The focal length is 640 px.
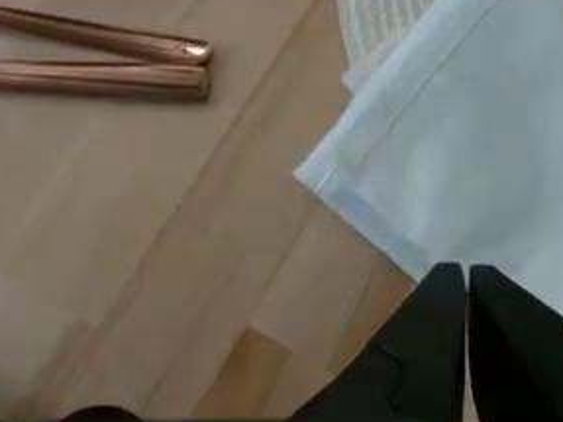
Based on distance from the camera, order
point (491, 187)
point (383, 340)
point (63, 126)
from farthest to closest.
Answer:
1. point (63, 126)
2. point (491, 187)
3. point (383, 340)

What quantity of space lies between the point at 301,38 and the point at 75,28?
0.290 ft

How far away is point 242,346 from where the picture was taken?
0.799 feet

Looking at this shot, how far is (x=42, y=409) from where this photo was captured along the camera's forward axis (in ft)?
0.83

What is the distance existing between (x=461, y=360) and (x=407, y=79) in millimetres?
188

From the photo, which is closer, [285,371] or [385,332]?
[385,332]

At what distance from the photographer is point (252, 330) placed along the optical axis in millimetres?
243

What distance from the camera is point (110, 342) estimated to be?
251 mm

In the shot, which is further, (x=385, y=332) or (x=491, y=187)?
(x=491, y=187)

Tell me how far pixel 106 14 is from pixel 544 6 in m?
0.17

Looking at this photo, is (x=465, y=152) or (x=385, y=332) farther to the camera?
(x=465, y=152)

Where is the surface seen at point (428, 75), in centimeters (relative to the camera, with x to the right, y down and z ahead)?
(5.8, -5.3, 24.2)

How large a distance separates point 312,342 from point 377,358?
0.17 metres

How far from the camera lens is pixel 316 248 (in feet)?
0.80

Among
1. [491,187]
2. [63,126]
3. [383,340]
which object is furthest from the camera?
[63,126]

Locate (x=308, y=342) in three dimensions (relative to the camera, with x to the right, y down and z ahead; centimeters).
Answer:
(1.1, 4.8, 23.9)

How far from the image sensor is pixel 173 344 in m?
0.25

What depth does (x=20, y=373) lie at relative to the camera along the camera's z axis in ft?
0.84

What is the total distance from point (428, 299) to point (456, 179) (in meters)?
0.16

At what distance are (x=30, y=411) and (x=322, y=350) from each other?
0.11 metres

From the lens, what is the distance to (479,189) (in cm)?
23.4

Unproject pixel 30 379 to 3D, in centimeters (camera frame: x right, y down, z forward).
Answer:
(-8.9, 6.1, 25.5)

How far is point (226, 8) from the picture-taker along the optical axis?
25.9cm
